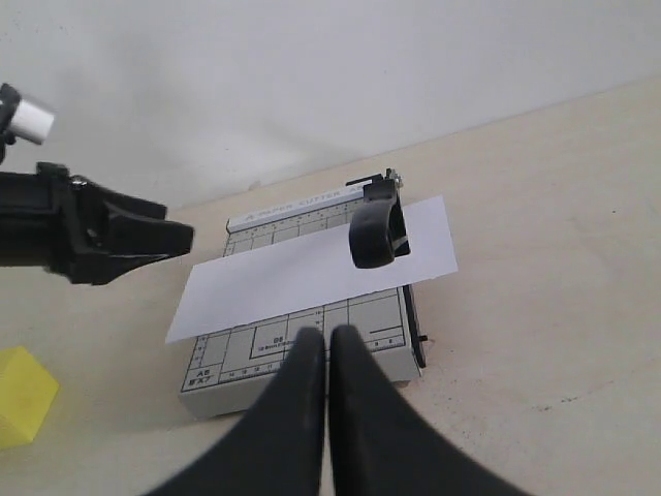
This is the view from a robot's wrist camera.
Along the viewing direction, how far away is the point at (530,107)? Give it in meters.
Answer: 0.613 m
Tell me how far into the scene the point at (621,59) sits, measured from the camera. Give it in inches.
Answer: 22.6 in
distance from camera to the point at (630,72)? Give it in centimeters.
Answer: 58.3 cm
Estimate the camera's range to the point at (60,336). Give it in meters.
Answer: 0.562 m
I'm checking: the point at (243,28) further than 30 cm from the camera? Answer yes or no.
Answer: Yes
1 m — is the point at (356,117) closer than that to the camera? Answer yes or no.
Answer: Yes
